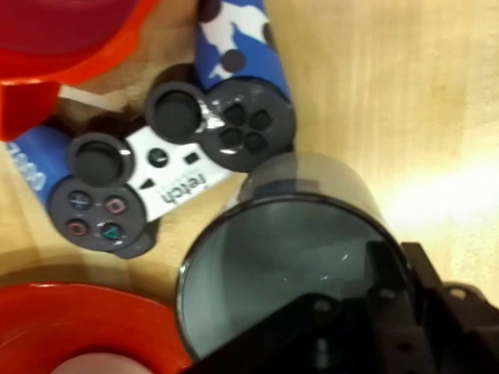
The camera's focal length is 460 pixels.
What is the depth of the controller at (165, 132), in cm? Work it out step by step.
True size ≈ 13.8 cm
Endpoints: (48, 214), (277, 54)
Apparent size = √((277 − 48)² + (214 − 54)²) = 279 px
Depth = focal length × true size / apparent size = 460 × 13.8 / 279 = 22.8 cm
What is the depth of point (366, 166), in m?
0.268
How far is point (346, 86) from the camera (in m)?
0.249
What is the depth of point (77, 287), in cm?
27.3
